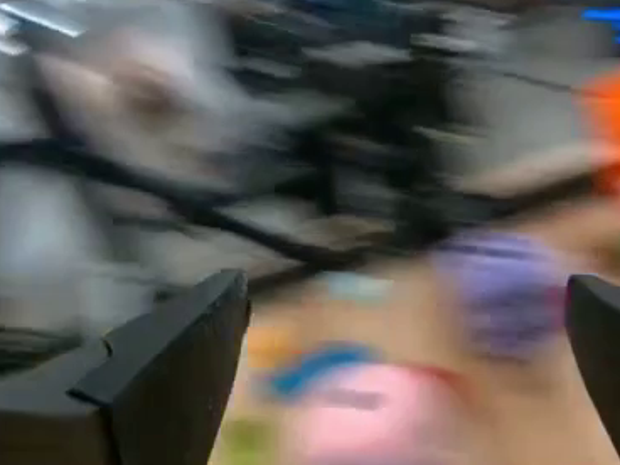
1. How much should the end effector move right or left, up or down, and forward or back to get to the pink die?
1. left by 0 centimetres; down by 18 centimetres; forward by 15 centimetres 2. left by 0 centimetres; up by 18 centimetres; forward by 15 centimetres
1
